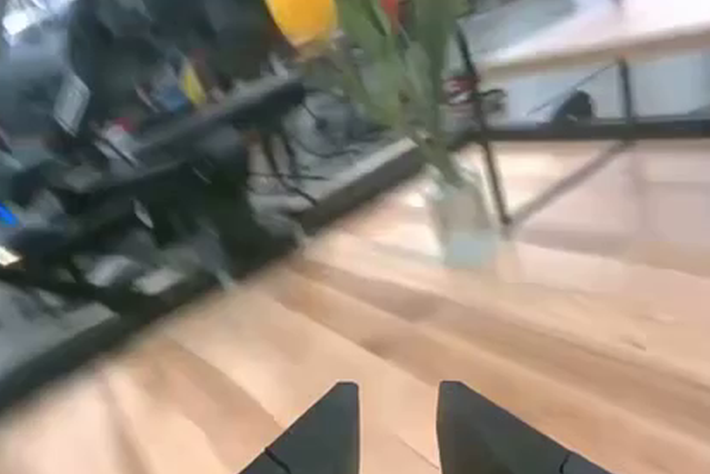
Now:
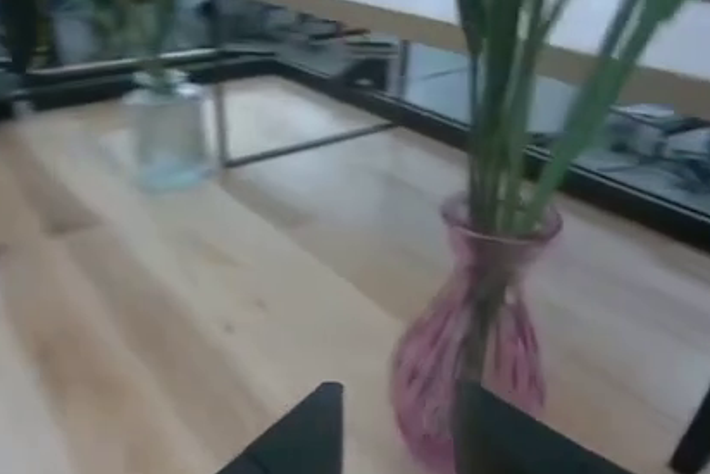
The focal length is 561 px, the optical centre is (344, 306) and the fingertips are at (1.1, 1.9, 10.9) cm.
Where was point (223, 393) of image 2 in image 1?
[685, 396]
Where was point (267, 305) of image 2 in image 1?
[655, 317]
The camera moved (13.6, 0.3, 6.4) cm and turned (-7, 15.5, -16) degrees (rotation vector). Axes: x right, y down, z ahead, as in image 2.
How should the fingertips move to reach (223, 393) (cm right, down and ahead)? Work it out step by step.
Match in image 1: (685, 396)
Lens distortion: small
With the camera's turn undone = (685, 396) rotated by (7, -15.5, 16) degrees = (477, 381)
Parallax in x = 477 - 223 = 254 px
Pixels from centre = 477 - 344 = 133 px
Depth = (focal length * move right - pixels from centre * move ahead) / parallax = (561 * 13.6 - 133 * 6.4) / 254 = (7629.6 - 851.2) / 254 = 6778.4 / 254 = 26.7 cm
Right of the camera = (x - centre x) * depth / focal length = (223 - 344) * 26.7 / 561 = -5.8 cm
Down from the camera = (y - centre y) * depth / focal length = (393 - 306) * 26.7 / 561 = 4.1 cm
Offset = (right, down, depth) - fingertips = (-5.8, 4.1, 26.7) - (1.1, 1.9, 10.9) = (-6.9, 2.2, 15.8) cm
Between the fingers? no
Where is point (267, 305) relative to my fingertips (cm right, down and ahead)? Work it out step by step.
Match in image 1: (655, 317)
Lens distortion: small
With the camera's turn undone = (655, 317) rotated by (7, -15.5, 16) degrees = (476, 308)
Parallax in x = 476 - 267 = 209 px
Pixels from centre = 476 - 344 = 132 px
Depth = (focal length * move right - pixels from centre * move ahead) / parallax = (561 * 13.6 - 132 * 6.4) / 209 = (7629.6 - 844.8) / 209 = 6784.8 / 209 = 32.5 cm
Right of the camera = (x - centre x) * depth / focal length = (267 - 344) * 32.5 / 561 = -4.5 cm
Down from the camera = (y - centre y) * depth / focal length = (305 - 306) * 32.5 / 561 = -0.1 cm
Offset = (right, down, depth) - fingertips = (-4.5, -0.1, 32.5) - (1.1, 1.9, 10.9) = (-5.6, -2.0, 21.6) cm
Between the fingers? no
